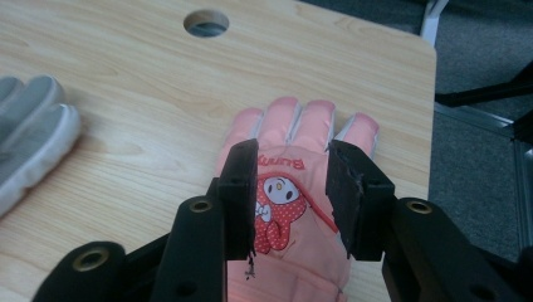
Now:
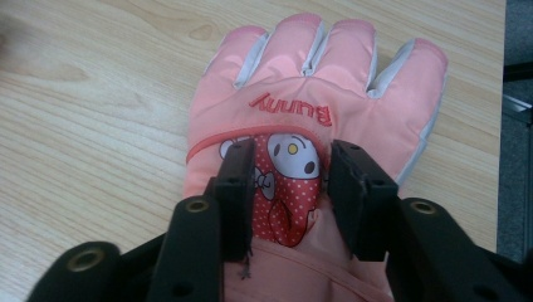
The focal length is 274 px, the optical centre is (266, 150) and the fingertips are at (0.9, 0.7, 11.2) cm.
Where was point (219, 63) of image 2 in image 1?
[232, 138]
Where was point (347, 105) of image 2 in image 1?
[314, 159]
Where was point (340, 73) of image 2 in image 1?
[308, 141]
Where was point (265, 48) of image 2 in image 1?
[261, 125]
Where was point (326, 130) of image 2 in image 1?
[301, 172]
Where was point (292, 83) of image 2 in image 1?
[278, 149]
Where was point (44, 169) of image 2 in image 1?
[124, 216]
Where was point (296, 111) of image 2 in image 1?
[279, 163]
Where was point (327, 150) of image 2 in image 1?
[302, 184]
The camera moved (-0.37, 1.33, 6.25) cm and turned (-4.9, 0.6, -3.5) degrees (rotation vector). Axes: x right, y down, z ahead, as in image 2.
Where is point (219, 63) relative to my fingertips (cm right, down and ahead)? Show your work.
Same point in image 1: (232, 138)
Lens distortion: small
With the camera's turn undone = (232, 138) rotated by (4.9, -0.6, 3.5) degrees = (230, 112)
Parallax in y = 112 - 63 = 49 px
Pixels from centre = 112 - 150 = -38 px
Depth = (focal length * move down - pixels from centre * move ahead) / parallax = (274 * 1.33 - (-38) * 6.25) / 49 = (364.42 - (-237.5)) / 49 = 601.92 / 49 = 12.3 cm
Right of the camera = (x - centre x) * depth / focal length = (219 - 266) * 12.3 / 274 = -2.1 cm
Down from the camera = (y - centre y) * depth / focal length = (63 - 150) * 12.3 / 274 = -3.9 cm
From the fingertips = (right, down, depth) - fingertips = (-2.1, -3.9, 12.3) - (0.9, 0.7, 11.2) = (-3.0, -4.6, 1.1) cm
Would closing now pinch that exact spot? no
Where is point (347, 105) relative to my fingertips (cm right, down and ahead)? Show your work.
Same point in image 1: (314, 159)
Lens distortion: small
With the camera's turn undone = (314, 159) rotated by (4.9, -0.6, 3.5) degrees = (311, 138)
Parallax in x = 311 - 347 = -36 px
Pixels from centre = 311 - 266 = 45 px
Depth = (focal length * move right - pixels from centre * move ahead) / parallax = (274 * (-0.37) - 45 * 6.25) / (-36) = (-101.38 - 281.25) / (-36) = -382.63 / (-36) = 10.6 cm
Right of the camera = (x - centre x) * depth / focal length = (347 - 266) * 10.6 / 274 = 3.1 cm
Down from the camera = (y - centre y) * depth / focal length = (105 - 150) * 10.6 / 274 = -1.7 cm
From the fingertips = (right, down, depth) - fingertips = (3.1, -1.7, 10.6) - (0.9, 0.7, 11.2) = (2.2, -2.4, -0.6) cm
Would closing now pinch that exact spot? no
